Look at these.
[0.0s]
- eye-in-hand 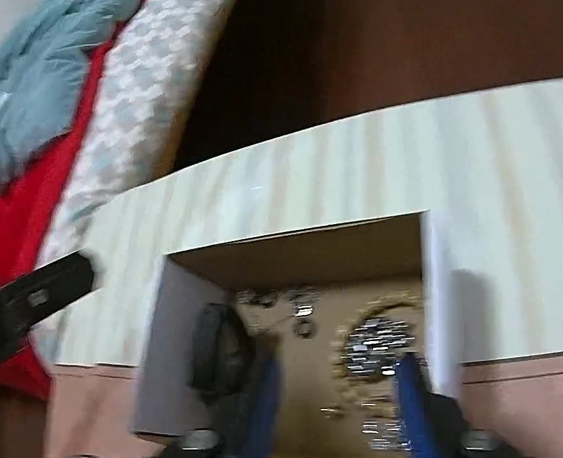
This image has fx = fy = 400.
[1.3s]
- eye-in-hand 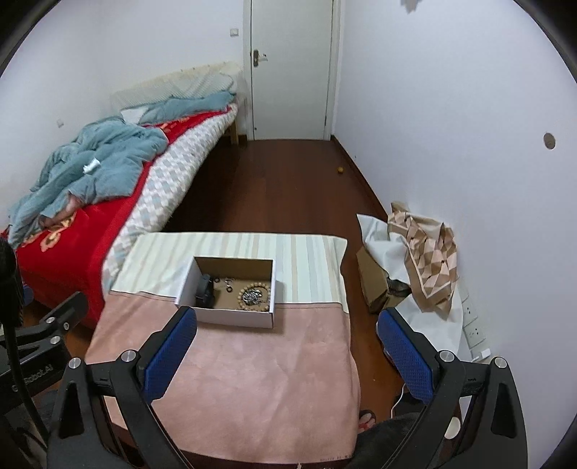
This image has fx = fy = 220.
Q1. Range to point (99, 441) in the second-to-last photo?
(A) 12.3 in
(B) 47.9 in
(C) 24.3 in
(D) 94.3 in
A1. A

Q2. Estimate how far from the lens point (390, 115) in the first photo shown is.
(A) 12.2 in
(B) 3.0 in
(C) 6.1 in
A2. A

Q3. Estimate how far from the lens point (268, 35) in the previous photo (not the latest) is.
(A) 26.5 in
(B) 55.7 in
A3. B

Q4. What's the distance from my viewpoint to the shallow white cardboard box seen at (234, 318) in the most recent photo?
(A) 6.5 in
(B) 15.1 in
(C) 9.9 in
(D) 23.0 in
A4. B

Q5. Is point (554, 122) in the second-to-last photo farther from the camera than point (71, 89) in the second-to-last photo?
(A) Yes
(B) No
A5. B

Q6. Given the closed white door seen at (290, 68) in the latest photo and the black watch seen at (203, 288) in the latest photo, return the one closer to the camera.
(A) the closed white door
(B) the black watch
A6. B

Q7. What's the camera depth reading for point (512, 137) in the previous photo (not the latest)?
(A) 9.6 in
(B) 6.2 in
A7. A

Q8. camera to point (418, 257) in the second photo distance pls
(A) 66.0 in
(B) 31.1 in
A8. B

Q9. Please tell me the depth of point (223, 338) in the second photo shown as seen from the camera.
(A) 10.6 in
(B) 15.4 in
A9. B

